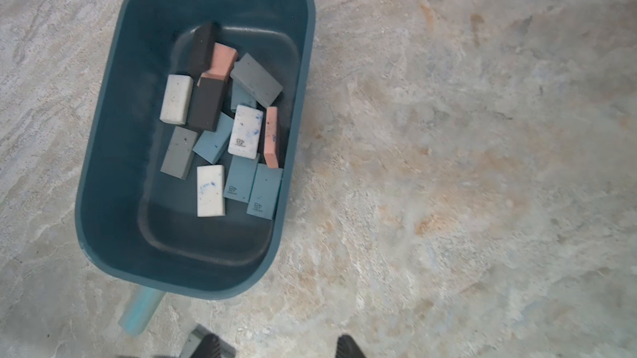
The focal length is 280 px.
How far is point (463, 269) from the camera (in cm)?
22.9
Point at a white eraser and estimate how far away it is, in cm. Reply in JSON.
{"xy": [208, 173], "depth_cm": 25.6}
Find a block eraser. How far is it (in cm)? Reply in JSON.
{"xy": [249, 74], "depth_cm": 25.0}
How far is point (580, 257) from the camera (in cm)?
21.8
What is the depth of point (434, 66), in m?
0.253
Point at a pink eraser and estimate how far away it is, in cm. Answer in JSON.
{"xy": [225, 55], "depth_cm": 26.8}
